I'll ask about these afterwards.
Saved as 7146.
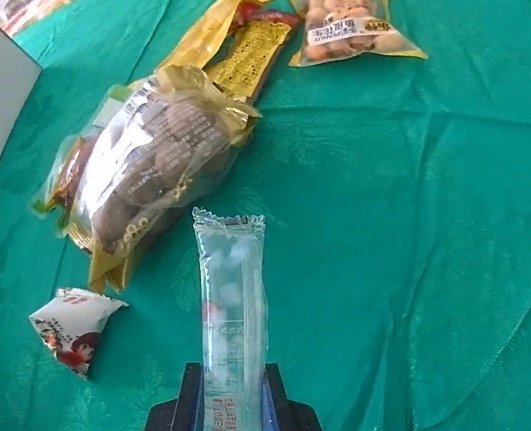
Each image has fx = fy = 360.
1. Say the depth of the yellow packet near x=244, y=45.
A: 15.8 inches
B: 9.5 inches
B
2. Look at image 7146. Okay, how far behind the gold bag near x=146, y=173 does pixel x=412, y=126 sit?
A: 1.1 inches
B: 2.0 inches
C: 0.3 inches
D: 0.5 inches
A
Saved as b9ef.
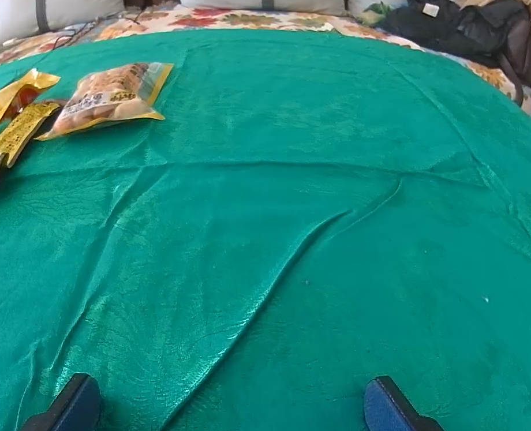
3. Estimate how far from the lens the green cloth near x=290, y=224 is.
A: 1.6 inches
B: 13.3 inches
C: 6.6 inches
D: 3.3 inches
C
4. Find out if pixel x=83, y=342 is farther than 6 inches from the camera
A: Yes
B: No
B
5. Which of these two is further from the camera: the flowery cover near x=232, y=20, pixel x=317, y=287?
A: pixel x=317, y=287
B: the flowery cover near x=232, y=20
B
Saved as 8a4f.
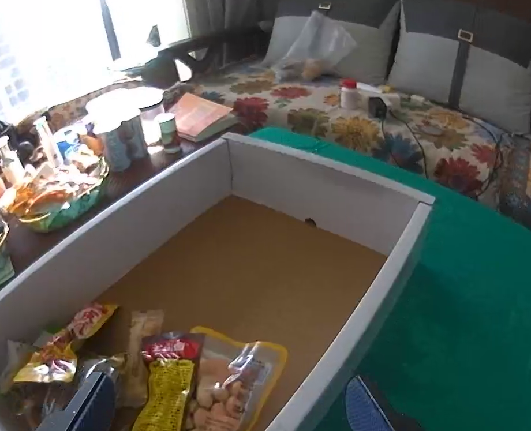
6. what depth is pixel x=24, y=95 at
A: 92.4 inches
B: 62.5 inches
A
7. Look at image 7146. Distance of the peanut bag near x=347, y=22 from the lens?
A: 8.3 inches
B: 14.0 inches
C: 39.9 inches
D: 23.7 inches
A
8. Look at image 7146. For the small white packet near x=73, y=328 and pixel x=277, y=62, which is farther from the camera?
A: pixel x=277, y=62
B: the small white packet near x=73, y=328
A
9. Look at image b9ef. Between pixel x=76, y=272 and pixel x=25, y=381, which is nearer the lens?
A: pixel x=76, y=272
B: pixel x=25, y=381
B
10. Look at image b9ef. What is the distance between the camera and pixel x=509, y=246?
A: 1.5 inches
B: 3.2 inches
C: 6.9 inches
C
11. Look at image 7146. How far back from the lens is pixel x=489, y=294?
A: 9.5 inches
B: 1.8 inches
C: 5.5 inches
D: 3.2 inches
C
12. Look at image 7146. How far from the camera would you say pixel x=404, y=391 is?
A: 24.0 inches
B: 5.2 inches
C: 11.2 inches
B
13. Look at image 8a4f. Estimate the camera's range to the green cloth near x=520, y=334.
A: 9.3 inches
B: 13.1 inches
B
